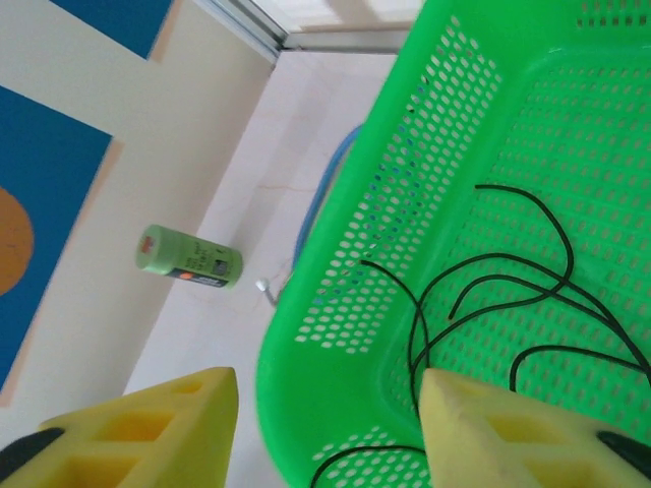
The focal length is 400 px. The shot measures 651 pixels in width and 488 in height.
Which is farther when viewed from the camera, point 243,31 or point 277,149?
point 243,31

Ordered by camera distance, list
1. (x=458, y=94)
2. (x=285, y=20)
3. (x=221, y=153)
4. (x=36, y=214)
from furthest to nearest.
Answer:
(x=221, y=153), (x=285, y=20), (x=36, y=214), (x=458, y=94)

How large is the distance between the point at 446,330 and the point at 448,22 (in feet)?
0.68

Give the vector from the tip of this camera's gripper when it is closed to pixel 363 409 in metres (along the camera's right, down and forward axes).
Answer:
(0.028, 0.088, 0.201)

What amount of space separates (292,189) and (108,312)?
362mm

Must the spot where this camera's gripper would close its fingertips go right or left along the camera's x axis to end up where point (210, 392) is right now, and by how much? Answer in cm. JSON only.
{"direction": "left", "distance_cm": 2.3}

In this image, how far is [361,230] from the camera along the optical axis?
276 millimetres

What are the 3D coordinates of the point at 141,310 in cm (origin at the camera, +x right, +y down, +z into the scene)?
(-28.8, 10.6, 63.1)

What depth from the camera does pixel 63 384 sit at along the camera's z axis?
23.34 inches

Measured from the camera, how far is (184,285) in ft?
1.80

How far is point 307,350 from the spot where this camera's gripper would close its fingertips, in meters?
0.19

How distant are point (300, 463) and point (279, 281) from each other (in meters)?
0.21

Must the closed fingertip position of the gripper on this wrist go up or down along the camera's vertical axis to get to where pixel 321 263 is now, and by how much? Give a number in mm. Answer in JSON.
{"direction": "up", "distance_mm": 20}

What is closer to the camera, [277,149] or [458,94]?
[458,94]

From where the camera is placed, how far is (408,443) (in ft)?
0.89

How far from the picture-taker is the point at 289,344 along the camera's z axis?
0.27 meters

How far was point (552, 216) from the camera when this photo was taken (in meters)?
0.26

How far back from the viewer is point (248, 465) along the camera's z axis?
0.39 m

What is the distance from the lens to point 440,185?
30.0cm

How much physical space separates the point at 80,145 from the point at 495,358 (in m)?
0.52

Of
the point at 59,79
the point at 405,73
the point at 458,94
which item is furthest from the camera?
the point at 59,79

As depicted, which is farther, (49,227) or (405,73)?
(49,227)

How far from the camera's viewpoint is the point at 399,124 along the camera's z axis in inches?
10.52

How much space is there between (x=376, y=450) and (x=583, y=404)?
0.12 m

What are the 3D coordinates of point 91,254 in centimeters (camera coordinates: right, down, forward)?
(-32.4, 1.5, 55.3)

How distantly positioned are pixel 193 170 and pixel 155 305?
226 mm

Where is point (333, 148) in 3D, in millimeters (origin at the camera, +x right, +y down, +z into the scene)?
(10, -102, 427)
